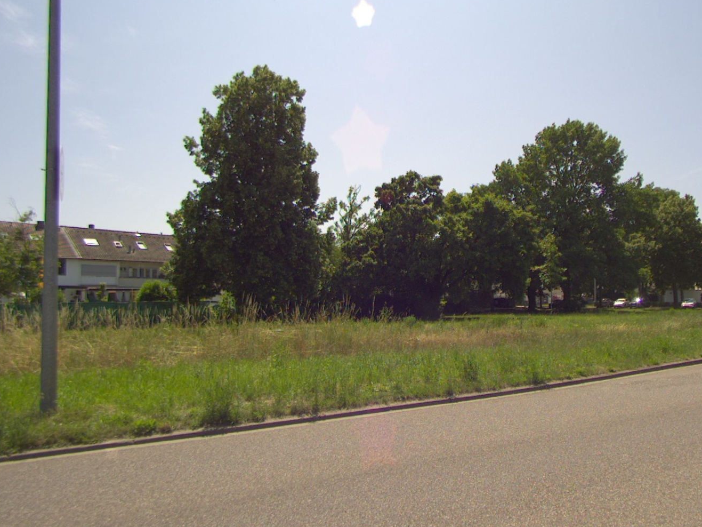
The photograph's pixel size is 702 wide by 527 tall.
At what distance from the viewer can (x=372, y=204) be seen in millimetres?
42551

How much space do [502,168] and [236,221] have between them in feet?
127

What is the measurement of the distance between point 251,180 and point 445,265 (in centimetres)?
2156

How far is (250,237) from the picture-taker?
28.9m

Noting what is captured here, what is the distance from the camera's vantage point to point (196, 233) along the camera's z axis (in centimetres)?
2907

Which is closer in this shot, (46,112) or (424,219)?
(46,112)

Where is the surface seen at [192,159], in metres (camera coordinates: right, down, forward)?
(-9.44, -5.96, 32.34)

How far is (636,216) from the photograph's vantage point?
5573 centimetres

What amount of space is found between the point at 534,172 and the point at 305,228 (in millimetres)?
35692

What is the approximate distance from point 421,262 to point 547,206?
2538 centimetres

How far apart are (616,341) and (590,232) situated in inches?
1806

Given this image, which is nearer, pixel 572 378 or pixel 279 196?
pixel 572 378

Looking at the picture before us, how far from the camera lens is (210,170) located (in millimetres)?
33193

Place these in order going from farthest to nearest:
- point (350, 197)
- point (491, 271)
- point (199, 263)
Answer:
point (350, 197) > point (491, 271) > point (199, 263)

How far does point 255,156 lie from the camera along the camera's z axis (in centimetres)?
2928

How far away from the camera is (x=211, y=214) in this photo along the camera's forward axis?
29.7m

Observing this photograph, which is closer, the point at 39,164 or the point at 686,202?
the point at 39,164

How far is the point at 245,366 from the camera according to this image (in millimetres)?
8711

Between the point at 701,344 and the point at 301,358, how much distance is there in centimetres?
1046

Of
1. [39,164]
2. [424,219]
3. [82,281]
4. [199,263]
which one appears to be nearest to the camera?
[39,164]

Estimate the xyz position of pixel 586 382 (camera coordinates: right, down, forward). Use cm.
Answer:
(392, 189, 843)

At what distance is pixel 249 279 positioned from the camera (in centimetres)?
2875

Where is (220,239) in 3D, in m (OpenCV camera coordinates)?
(-6.73, -1.18, 27.94)
